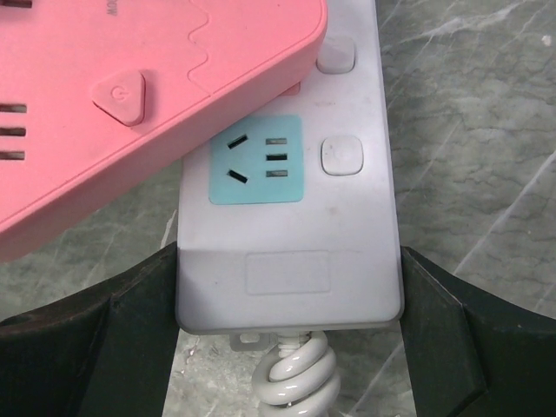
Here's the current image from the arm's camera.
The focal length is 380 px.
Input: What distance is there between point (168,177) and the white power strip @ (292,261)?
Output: Approx. 12.1 centimetres.
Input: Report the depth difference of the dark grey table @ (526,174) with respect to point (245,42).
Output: Approx. 5.1 centimetres.
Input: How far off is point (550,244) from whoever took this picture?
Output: Approx. 15.4 centimetres.
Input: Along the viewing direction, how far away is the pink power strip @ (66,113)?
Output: Approx. 10.5 centimetres.
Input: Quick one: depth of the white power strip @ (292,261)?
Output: Approx. 12.3 centimetres.
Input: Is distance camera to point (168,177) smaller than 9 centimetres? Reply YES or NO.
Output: NO.
